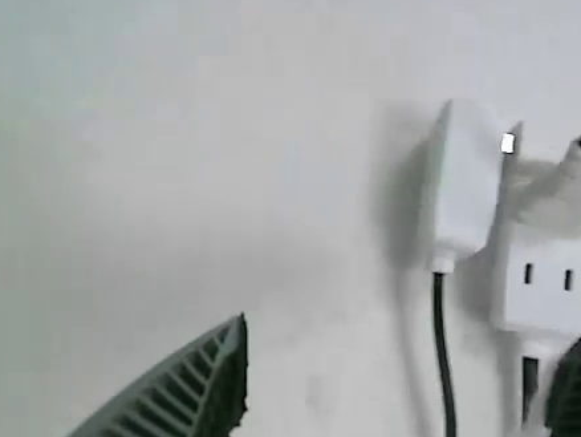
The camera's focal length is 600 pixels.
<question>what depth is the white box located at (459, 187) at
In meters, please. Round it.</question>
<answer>Estimated at 0.18 meters.</answer>
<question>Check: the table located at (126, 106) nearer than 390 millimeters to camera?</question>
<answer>yes</answer>
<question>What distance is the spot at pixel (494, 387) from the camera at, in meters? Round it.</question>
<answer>Its depth is about 0.19 meters.</answer>
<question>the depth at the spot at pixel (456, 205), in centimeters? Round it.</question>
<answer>It's 18 centimeters away.</answer>
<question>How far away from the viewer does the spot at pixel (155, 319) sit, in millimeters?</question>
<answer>Looks like 199 millimeters.</answer>
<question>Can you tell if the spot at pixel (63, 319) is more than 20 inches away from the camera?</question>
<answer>no</answer>
